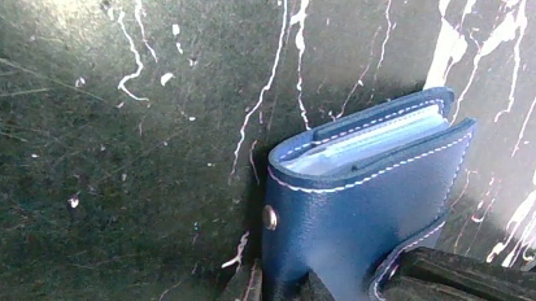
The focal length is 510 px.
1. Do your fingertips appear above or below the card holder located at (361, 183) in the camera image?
Below.
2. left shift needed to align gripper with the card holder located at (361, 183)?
No.
